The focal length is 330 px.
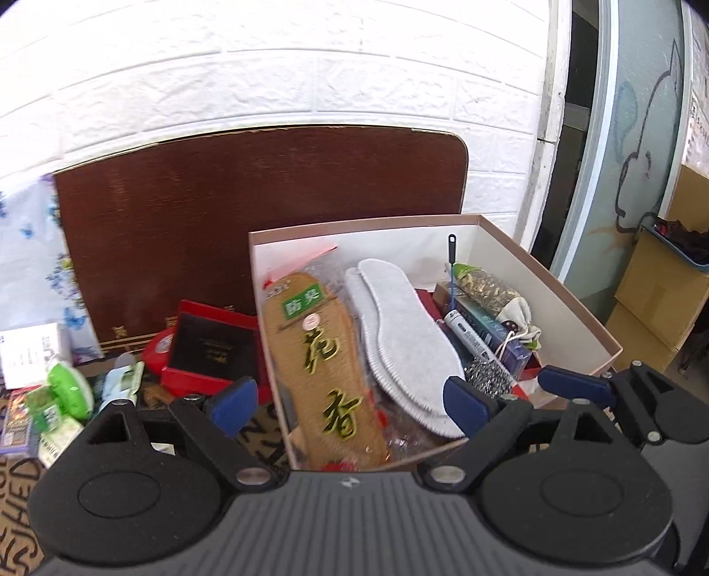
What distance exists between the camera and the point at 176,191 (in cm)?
28.0

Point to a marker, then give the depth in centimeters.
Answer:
(469, 336), 29.2 centimeters

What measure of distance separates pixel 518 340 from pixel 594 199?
22.46 inches

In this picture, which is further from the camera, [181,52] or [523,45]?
[523,45]

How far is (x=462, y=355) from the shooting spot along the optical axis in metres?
0.30

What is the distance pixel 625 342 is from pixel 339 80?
1195mm

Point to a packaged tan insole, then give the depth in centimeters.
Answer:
(319, 363), 25.1 centimeters

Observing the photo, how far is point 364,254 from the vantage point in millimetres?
377

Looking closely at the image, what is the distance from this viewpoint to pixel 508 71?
361 millimetres

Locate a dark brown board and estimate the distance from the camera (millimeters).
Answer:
(266, 212), 329 millimeters

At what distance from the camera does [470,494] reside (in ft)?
0.19

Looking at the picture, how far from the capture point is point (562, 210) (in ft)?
1.98

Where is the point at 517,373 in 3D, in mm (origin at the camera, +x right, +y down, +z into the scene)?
(154, 66, 270)

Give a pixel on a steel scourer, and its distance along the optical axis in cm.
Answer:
(488, 377), 24.7 cm

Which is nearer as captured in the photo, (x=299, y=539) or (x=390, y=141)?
(x=299, y=539)

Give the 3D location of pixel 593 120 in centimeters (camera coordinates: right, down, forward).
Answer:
(48.5, -36.1, 45.0)

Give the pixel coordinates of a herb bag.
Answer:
(488,288)

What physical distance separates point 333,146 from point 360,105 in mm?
77

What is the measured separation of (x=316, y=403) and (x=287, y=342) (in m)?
0.07

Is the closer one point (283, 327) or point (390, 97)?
point (283, 327)

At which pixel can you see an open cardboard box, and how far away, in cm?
(576, 305), 27.9 cm

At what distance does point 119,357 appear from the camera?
12.59 inches

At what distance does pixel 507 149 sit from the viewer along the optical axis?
44.1 centimetres
